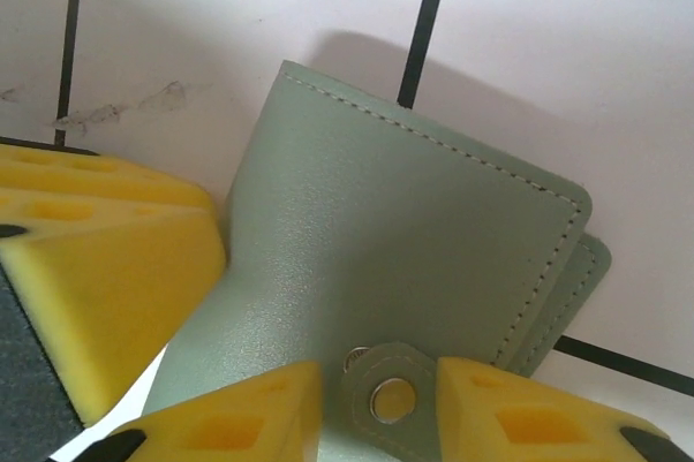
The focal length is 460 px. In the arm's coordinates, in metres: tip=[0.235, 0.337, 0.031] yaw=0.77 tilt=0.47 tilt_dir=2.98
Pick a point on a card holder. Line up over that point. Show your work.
Card holder: at (392, 233)
Going straight down, the gripper lands at: (378, 382)
Error right in the image: about 0.003 m
Error up in the image: about 0.030 m
Image right, in the arm's axes = (cos(yaw), sin(yaw)) = (cos(0.77), sin(0.77)) = (0.718, 0.696)
Image up, in the arm's axes = (-sin(yaw), cos(yaw)) = (-0.696, 0.718)
Move = error right * image right + error up * image up = 0.003 * (0.718, 0.696) + 0.030 * (-0.696, 0.718) = (-0.019, 0.024) m
Target = tip + move = (0.235, 0.337) + (-0.019, 0.024) = (0.216, 0.361) m
Length of the move = sqrt((-0.019)^2 + 0.024^2) = 0.031 m
Already lined up (within 0.02 m)? 0.031 >= 0.02, so no
